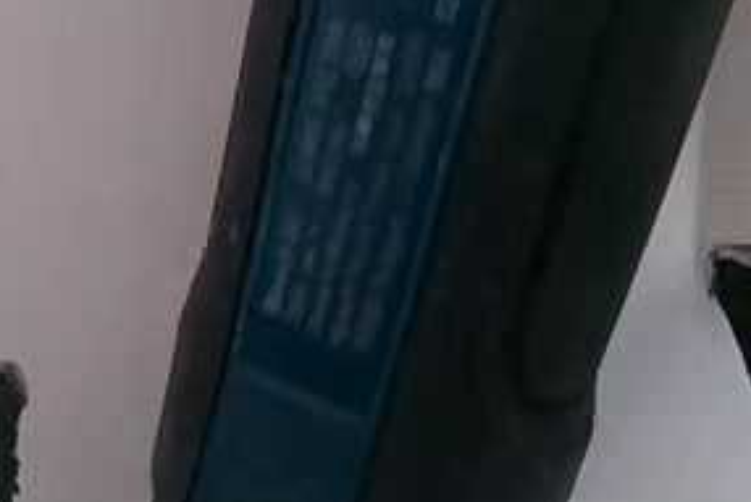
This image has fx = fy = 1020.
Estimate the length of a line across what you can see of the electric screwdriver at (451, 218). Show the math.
Real size ≈ 3.5 cm
Endpoints: (230, 145), (631, 279)
Apparent size = √((631 - 230)² + (279 - 145)²) = 423 px
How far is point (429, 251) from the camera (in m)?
0.077
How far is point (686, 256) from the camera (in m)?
0.099
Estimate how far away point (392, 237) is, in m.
0.076
